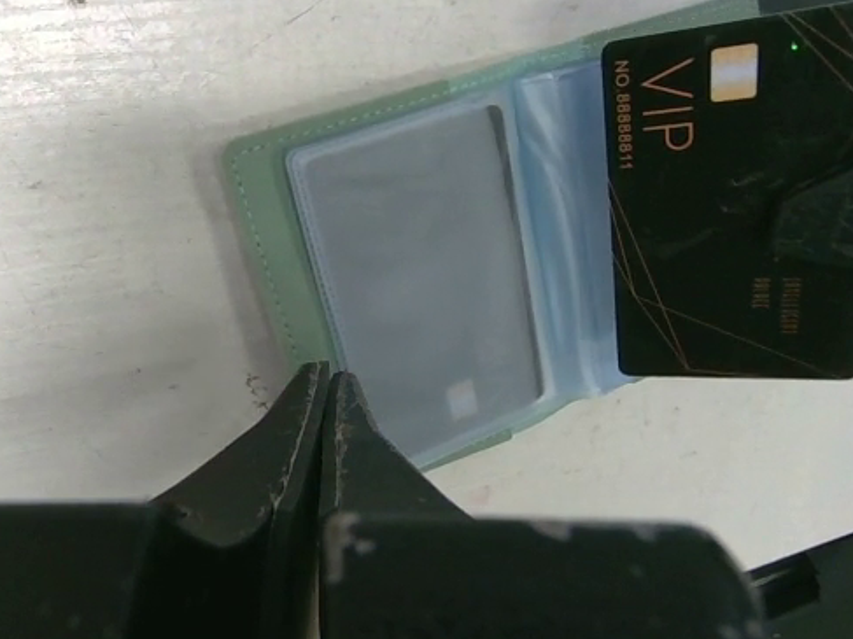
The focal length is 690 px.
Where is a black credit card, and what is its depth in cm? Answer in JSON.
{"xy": [734, 209], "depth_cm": 15.3}
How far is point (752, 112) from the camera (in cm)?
14.4
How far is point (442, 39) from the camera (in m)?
0.171
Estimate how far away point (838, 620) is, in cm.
29.7
